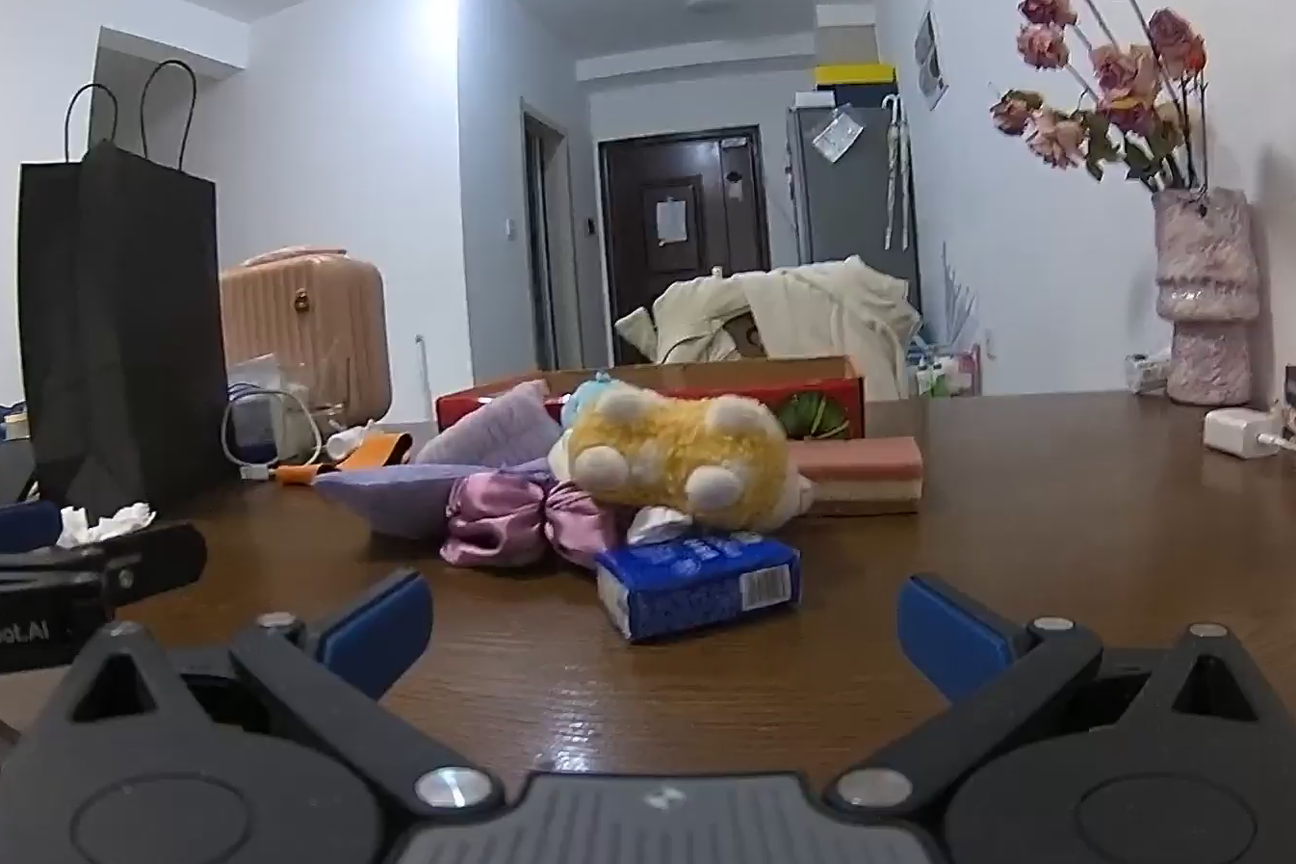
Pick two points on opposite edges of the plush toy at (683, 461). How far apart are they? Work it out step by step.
True size ≈ 4.9 cm
Edges: (676, 508), (694, 400)
Size in the image = √((694 - 676)² + (508 - 400)²) = 109 px
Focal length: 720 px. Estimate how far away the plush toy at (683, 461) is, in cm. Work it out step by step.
Depth = focal length · true size / size in the image = 720 · 4.9 / 109 = 32.4 cm
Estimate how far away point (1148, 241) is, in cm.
90.1
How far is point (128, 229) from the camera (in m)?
0.480
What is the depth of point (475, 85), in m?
3.089
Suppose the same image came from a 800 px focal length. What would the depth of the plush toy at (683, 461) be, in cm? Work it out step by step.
Depth = focal length · true size / size in the image = 800 · 4.9 / 109 = 36.0 cm
